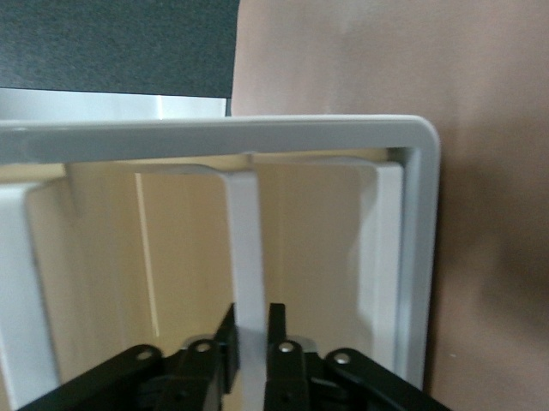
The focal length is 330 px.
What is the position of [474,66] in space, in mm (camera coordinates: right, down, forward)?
(79, -57, 132)

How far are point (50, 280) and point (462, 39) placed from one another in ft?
0.580

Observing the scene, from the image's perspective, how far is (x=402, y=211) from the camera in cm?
14.8

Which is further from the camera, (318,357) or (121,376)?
(318,357)

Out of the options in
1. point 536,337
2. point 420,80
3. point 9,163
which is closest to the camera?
point 9,163

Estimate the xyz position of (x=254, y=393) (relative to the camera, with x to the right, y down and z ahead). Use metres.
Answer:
(-0.009, 0.076, 0.137)

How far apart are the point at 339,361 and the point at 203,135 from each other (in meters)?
0.086

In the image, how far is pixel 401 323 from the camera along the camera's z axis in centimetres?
15.5

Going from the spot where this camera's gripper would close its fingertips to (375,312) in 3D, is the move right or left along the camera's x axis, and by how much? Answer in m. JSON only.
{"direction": "right", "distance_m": 0.056}

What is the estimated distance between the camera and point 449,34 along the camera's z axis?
0.143 meters

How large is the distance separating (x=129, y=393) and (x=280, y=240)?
0.533 ft

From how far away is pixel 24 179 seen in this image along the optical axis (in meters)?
0.100

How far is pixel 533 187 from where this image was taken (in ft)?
0.374

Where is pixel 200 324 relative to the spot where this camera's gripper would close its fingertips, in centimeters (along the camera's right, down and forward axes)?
(-6.1, 4.5, 14.3)

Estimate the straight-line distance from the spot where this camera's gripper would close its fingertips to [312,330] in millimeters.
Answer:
69

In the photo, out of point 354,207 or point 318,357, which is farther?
point 354,207

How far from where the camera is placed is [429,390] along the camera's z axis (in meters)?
0.167

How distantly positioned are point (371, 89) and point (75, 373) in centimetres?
19.8

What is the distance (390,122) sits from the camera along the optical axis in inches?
5.14

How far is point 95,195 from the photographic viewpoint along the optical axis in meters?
0.159

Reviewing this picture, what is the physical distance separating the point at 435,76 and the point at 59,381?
0.187 metres

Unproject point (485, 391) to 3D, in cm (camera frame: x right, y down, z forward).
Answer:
(8.6, 7.6, 13.6)

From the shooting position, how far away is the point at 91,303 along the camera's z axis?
13.9 centimetres

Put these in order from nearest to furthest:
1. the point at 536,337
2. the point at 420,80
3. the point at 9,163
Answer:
the point at 9,163 → the point at 536,337 → the point at 420,80

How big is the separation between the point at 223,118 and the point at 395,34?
0.394 feet

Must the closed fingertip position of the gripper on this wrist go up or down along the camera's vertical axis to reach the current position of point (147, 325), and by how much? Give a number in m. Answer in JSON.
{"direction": "down", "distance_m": 0.037}
